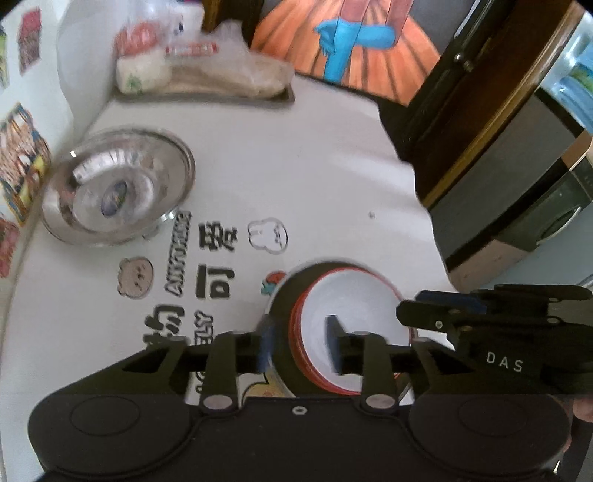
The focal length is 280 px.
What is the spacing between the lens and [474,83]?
70.3 centimetres

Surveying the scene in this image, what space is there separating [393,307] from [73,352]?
10.13 inches

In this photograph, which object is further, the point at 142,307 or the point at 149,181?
the point at 149,181

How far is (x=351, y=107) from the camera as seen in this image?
501mm

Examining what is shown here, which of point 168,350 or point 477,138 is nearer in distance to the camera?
point 168,350

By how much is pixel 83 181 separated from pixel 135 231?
114mm

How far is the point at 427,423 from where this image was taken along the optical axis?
48mm

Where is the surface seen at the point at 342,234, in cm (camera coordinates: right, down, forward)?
(4.8, -2.4, 31.0)

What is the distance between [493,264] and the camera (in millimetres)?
853

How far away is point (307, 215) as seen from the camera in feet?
1.01

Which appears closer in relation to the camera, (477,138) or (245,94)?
(245,94)

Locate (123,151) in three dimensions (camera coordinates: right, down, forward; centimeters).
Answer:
(-19.7, -11.7, 25.0)

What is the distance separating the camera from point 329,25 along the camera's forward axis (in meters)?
0.60

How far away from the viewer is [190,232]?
0.822ft

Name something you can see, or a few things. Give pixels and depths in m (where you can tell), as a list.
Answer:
- steel plate (117, 187): 0.236 m
- dark bowl (284, 315): 0.179 m
- white worktop (297, 167): 0.346 m
- red-rimmed white bowl (352, 326)

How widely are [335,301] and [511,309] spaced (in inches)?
5.12

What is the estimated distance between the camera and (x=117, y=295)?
19.5 centimetres

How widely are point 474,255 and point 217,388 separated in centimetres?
95.2
